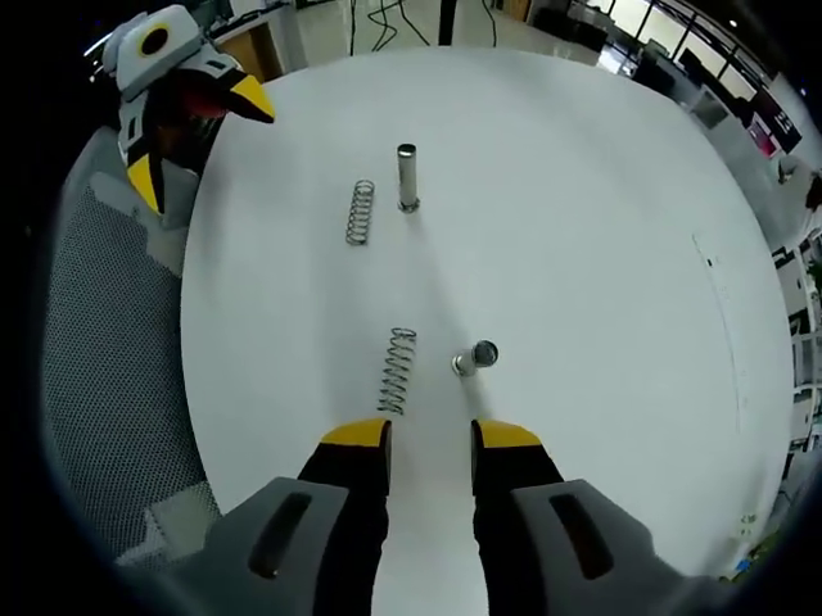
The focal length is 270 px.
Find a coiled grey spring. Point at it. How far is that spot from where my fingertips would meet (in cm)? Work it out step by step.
Where the fingertips would meet: pixel (429, 428), depth: about 12.5 cm
Coiled grey spring: pixel (403, 339), depth: about 17.2 cm
Ahead = object depth - fingertip depth = 17.2 - 12.5 = 4.7 cm
Right of the fingertips: about -1.5 cm
Down from the fingertips: about -3.9 cm
Total distance = sqrt(ahead^2 + right^2 + down^2) = sqrt(4.7^2 + (-1.5)^2 + (-3.9)^2) = 6.3 cm
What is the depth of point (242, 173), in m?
0.219
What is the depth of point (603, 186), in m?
0.219
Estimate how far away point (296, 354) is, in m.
0.167
